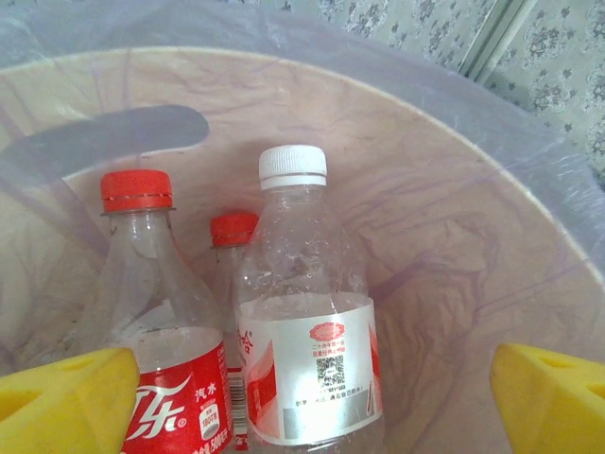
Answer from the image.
- If the wrist camera were aimed at the white-capped bottle located at (306, 312), which way should it pan to aim at the red-capped cola bottle located at (156, 285), left or right?
- left
- Turn the photo upside down with a half-turn. Is the red-capped cola bottle located at (156, 285) then to the left or right of the white-capped bottle located at (306, 312)?
- right
